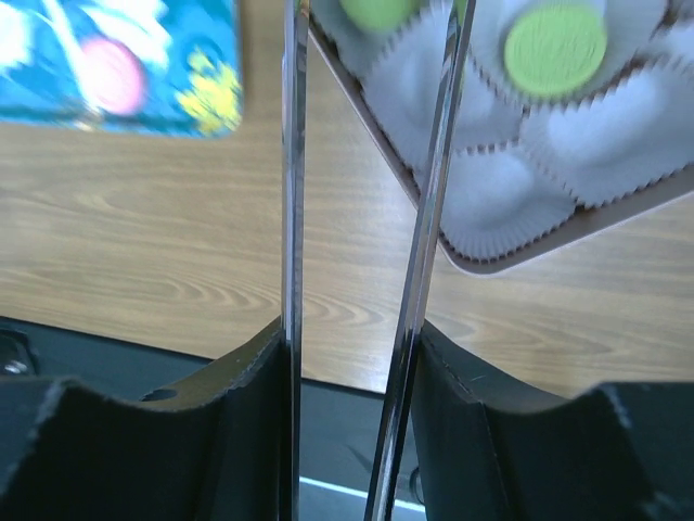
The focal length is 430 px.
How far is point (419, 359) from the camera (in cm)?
10.7
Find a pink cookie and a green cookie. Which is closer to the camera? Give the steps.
Pink cookie: at (114, 76), depth: about 28.1 cm
Green cookie: at (555, 48), depth: about 19.5 cm
Compare the depths: 19.5 < 28.1
Closer to the camera: green cookie
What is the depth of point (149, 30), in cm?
26.1
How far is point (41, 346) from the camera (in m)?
0.461
